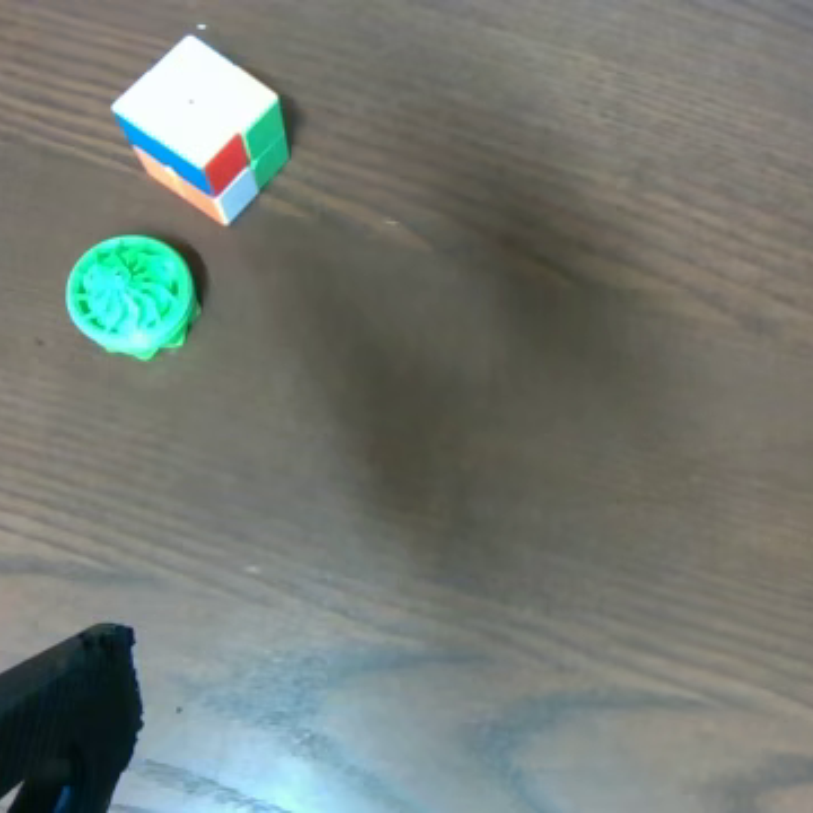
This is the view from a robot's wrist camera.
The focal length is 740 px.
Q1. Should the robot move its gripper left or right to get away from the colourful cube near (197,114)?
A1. Right.

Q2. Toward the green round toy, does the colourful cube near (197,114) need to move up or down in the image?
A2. Down.

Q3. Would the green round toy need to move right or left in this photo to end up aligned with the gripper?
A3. Right.

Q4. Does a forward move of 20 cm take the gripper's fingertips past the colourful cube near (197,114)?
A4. Nope.

